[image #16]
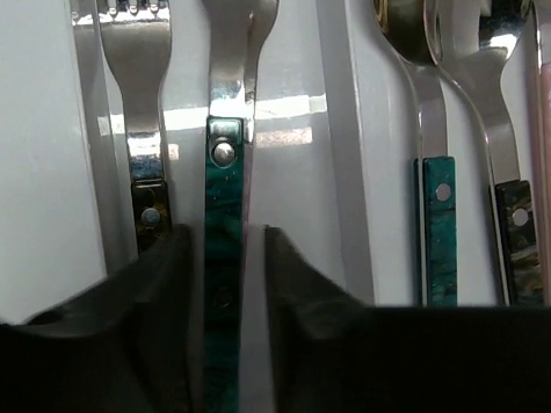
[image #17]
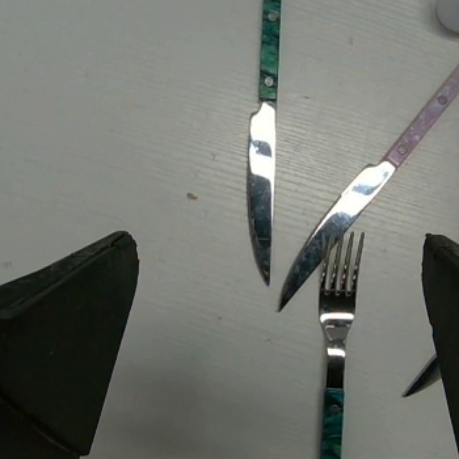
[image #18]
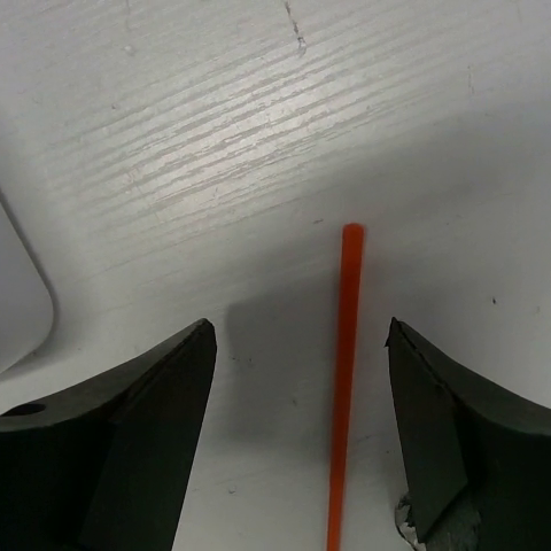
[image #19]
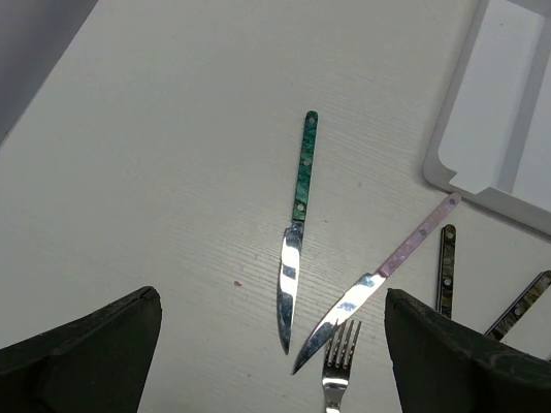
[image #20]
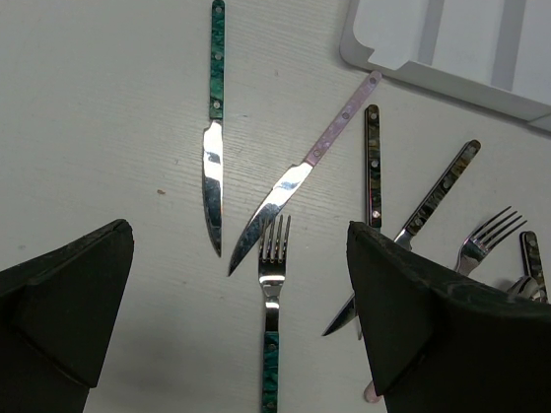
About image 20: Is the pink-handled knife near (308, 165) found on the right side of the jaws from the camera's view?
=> yes
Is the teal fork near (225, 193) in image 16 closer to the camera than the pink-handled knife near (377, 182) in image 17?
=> yes
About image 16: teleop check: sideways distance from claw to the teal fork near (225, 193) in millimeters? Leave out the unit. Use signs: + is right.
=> -1
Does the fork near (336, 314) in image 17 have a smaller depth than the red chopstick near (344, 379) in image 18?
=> no
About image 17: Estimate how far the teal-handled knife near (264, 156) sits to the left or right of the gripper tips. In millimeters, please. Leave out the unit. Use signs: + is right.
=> -16
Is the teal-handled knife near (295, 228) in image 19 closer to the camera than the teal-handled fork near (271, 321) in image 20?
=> no
